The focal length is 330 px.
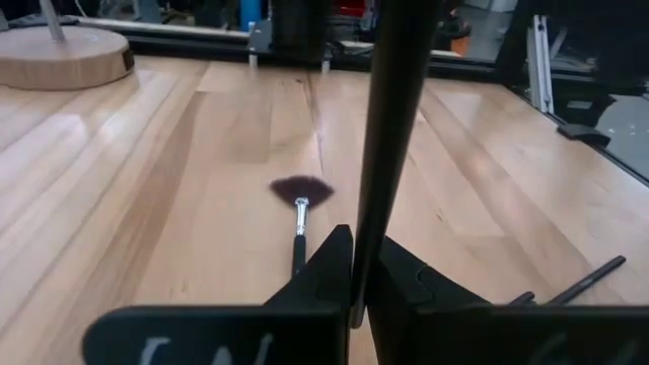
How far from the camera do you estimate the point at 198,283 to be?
0.601 ft

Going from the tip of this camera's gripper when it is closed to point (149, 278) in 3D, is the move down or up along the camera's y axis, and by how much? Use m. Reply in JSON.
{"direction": "down", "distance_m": 0.033}

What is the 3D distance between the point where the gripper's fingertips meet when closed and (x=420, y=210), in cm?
16.0

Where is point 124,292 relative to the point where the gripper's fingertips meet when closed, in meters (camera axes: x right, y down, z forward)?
(-0.118, 0.038, 0.064)

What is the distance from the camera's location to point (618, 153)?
386mm

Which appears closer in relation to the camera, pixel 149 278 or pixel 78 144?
pixel 149 278

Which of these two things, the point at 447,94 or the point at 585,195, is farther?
the point at 447,94

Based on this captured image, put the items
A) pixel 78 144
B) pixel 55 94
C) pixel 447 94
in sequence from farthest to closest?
1. pixel 447 94
2. pixel 55 94
3. pixel 78 144

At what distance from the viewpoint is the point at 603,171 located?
1.132 ft

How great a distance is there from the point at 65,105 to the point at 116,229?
20.4 centimetres

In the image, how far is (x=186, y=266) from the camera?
0.191 m

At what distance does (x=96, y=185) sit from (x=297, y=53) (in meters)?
0.336

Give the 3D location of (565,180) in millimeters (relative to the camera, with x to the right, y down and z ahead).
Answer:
(234, -4, 320)

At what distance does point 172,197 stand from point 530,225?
275mm

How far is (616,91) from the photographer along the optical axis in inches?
22.80

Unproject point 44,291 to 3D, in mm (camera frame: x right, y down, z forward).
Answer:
(-147, 55, 169)

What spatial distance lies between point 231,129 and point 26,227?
174 mm

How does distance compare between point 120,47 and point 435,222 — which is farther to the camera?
point 120,47

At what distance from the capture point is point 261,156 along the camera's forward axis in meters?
0.292

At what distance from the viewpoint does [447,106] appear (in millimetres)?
438

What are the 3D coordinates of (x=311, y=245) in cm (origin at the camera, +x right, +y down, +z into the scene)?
(-1.0, 3.9, 21.5)

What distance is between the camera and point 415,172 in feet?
0.983

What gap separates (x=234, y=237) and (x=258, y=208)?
0.105 feet

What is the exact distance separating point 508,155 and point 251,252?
0.290m

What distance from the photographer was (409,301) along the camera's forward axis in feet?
0.199

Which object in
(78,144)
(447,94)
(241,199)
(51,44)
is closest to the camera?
(241,199)

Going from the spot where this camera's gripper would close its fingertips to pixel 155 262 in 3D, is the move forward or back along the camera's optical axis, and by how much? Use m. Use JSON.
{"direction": "forward", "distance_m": 0.081}
